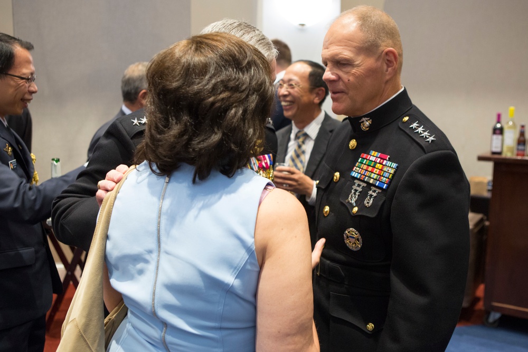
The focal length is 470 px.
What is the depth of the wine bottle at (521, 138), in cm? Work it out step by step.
Edge pixels: (522, 124), (520, 156)
Physical span ≈ 25.4 cm
Span in the image = sqrt((522 - 520)^2 + (156 - 124)^2) = 32 px
Distance = focal length * physical span / span in the image = 470 * 25.4 / 32 = 373.1 cm
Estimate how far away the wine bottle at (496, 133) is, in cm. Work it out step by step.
Edge pixels: (498, 112), (496, 154)
Physical span ≈ 32.1 cm
Span in the image = sqrt((498 - 496)^2 + (154 - 112)^2) = 42 px
Distance = focal length * physical span / span in the image = 470 * 32.1 / 42 = 359.2 cm
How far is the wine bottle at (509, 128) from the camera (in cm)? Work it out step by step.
Edge pixels: (511, 106), (508, 157)
Physical span ≈ 39.5 cm
Span in the image = sqrt((511 - 508)^2 + (157 - 106)^2) = 51 px
Distance = focal length * physical span / span in the image = 470 * 39.5 / 51 = 364.0 cm
